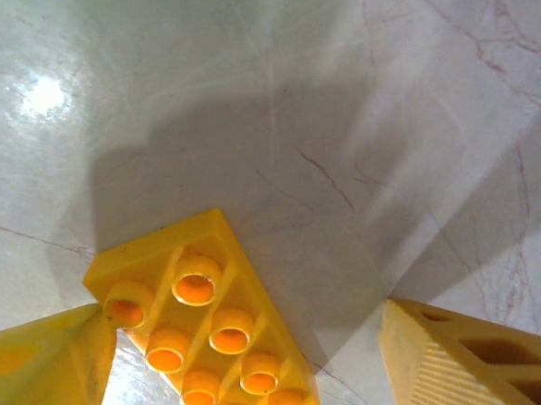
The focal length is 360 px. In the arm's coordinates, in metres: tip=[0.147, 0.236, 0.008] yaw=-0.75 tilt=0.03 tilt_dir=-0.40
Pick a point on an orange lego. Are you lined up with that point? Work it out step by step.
Orange lego: at (186, 258)
Spot straight below the gripper: (247, 321)
Gap right in the image ≈ -0.012 m
Gap up in the image ≈ 0.027 m
Image right, in the arm's axes = (cos(yaw), sin(yaw)) = (cos(-0.75), sin(-0.75)) = (0.732, -0.682)
Image up, in the arm's axes = (-sin(yaw), cos(yaw)) = (0.682, 0.732)
Move = gap right · image right + gap up · image up = -0.012 · (0.732, -0.682) + 0.027 · (0.682, 0.732) = (0.010, 0.028) m
Goal = tip + move = (0.147, 0.236) + (0.010, 0.028) = (0.157, 0.264) m
Distance to move = √(0.010² + 0.028²) = 0.030 m
Lined up (within 0.02 m)? 0.030 ≥ 0.02, so no
